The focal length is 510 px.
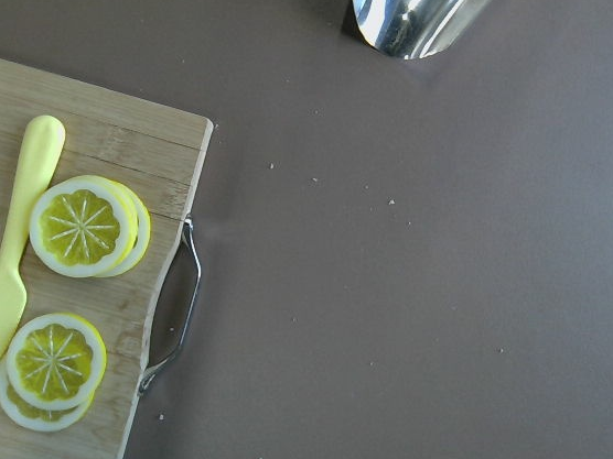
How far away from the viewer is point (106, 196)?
29.6cm

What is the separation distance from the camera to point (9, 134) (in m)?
0.304

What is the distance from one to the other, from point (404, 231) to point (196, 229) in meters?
0.135

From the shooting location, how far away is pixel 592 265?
341mm

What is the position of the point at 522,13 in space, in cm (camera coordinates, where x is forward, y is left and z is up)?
(33.0, -14.0, 14.1)

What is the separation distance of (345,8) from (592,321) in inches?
10.36

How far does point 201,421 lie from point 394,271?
0.159 m

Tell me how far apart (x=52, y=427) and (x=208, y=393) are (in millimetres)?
95

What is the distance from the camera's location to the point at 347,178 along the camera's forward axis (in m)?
0.331

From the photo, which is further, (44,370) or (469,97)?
(469,97)

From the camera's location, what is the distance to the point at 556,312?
341mm

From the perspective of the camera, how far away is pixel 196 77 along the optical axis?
0.324 metres

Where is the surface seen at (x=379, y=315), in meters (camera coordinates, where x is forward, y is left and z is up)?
(0.336, -0.048, -0.056)

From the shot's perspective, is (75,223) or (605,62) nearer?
(75,223)

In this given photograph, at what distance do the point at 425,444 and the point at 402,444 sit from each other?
0.048 feet

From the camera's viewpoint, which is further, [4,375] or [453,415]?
[453,415]

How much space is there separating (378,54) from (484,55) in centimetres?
6.9

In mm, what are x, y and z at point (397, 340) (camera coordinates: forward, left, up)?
(337, -60, -73)

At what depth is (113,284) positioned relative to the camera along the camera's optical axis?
312 mm

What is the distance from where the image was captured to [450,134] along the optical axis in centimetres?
33.2

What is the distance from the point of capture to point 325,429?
1.109 ft
